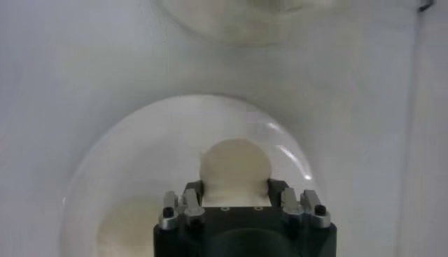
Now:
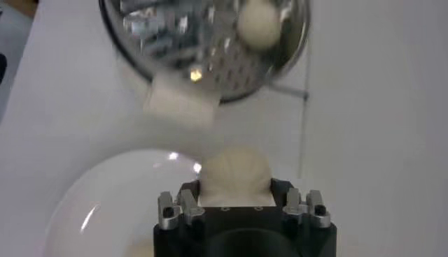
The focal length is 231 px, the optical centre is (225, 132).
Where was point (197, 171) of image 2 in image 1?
[266, 127]
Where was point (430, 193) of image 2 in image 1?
out of view
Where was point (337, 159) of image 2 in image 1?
out of view
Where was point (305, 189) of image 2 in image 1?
[418, 150]
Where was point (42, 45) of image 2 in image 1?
out of view
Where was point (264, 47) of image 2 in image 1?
out of view
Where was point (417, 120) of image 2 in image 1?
out of view
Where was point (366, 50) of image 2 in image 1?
out of view
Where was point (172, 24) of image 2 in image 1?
out of view
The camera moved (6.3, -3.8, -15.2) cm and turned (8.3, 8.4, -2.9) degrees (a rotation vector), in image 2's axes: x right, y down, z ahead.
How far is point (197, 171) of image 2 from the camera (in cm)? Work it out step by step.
Match in image 1: (266, 127)
Lens distortion: small
Corrected for the turn = (266, 127) rotated by (-8.3, -8.4, 2.9) degrees = (231, 162)
Parallax in x = 231 - 197 = 34 px
Pixels from centre = 231 - 225 = 6 px
Depth = (focal length * move right - pixels from centre * move ahead) / parallax = (231 * 6.3 - 6 * (-15.2)) / 34 = (1455.3 - (-91.2)) / 34 = 1546.5 / 34 = 45.5 cm
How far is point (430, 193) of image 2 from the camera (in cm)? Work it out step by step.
Match in image 1: out of view, so can't triangulate
Depth by eye ≈ 72.5 cm
